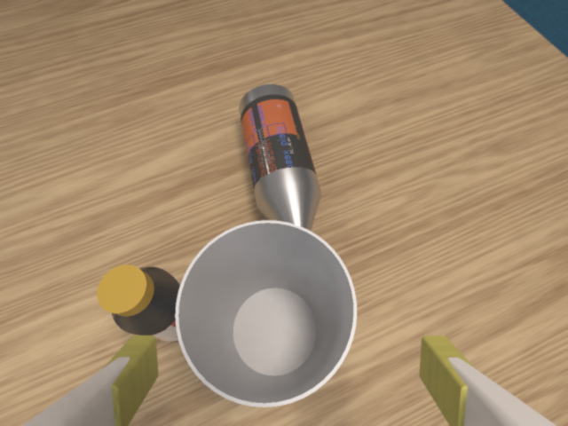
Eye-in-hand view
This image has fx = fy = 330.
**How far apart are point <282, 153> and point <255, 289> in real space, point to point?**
approximately 13.2 cm

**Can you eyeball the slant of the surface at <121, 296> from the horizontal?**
approximately 0°

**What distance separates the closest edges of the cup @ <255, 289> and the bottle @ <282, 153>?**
approximately 1.8 cm

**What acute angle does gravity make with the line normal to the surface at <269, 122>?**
approximately 9°

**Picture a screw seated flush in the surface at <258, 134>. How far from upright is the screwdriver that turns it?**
approximately 34°

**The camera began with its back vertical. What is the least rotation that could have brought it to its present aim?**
approximately 65°

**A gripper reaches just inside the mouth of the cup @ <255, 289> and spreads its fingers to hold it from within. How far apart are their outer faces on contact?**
approximately 9.3 cm

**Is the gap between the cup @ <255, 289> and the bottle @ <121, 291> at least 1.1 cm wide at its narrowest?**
yes

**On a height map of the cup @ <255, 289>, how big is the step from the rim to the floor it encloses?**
approximately 14.0 cm

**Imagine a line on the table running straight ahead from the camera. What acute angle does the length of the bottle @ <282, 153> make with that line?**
approximately 11°

